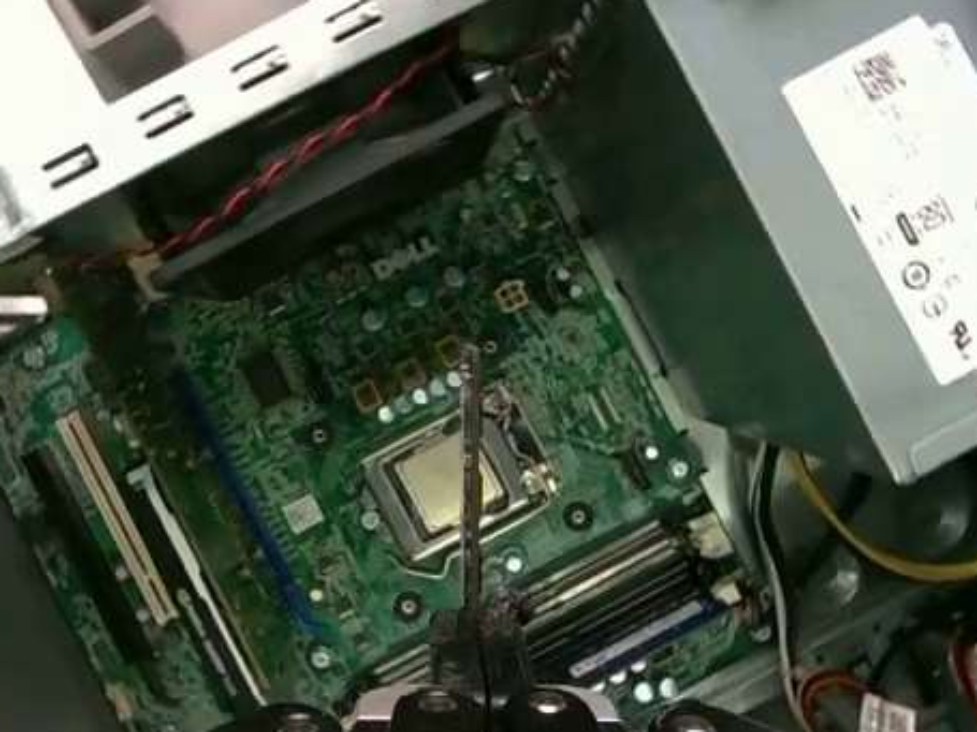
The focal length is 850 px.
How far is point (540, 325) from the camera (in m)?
0.334
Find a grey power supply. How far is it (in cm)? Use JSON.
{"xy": [838, 183], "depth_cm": 19.4}
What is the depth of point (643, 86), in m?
0.221
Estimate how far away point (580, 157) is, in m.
0.306
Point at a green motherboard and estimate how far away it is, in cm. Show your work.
Position in the image: (226, 466)
Edges: (81, 639), (635, 350)
Size in the image = sqrt((635 - 81)^2 + (639 - 350)^2) = 625 px
Real size: about 24.3 cm
Distance from the camera = focal length * real size / size in the image = 850 * 24.3 / 625 = 33.0 cm
